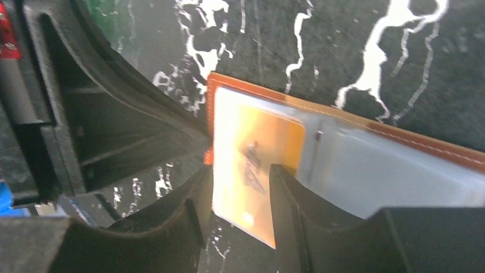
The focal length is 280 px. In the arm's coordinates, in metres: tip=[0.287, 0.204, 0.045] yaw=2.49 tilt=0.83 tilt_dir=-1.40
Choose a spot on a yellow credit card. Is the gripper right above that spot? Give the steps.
Yellow credit card: pixel (258, 138)
Where the gripper would land: (254, 153)
Error right in the picture ≈ 0.002 m
Error up in the picture ≈ 0.009 m
Picture right, in the arm's axes = (cos(yaw), sin(yaw)) = (cos(2.49), sin(2.49)) = (-0.795, 0.606)
Picture up, in the arm's axes = (-sin(yaw), cos(yaw)) = (-0.606, -0.795)
Move = error right × picture right + error up × picture up = 0.002 × (-0.795, 0.606) + 0.009 × (-0.606, -0.795) = (-0.007, -0.006) m
Target = tip + move = (0.287, 0.204) + (-0.007, -0.006) = (0.280, 0.198) m
Distance to move = √((-0.007)² + (-0.006)²) = 0.009 m
Lined up (within 0.02 m)? 0.009 < 0.02, so yes
